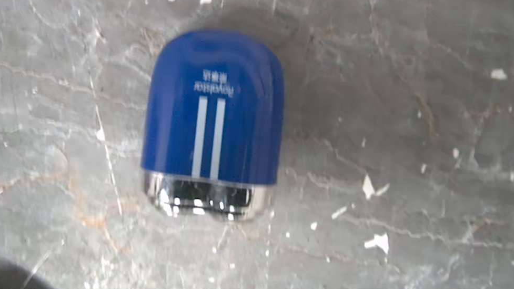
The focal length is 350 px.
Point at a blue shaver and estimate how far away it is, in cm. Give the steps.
Pixel: (215, 105)
Endpoints: (146, 118), (281, 131)
Size in pixels = √((281 - 146)² + (131 - 118)²) = 136 px
Real size ≈ 5.4 cm
Distance = focal length · real size / size in pixels = 350 · 5.4 / 136 = 13.9 cm
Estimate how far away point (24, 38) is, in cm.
16.8
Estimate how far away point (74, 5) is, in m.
0.17
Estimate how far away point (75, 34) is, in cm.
16.8
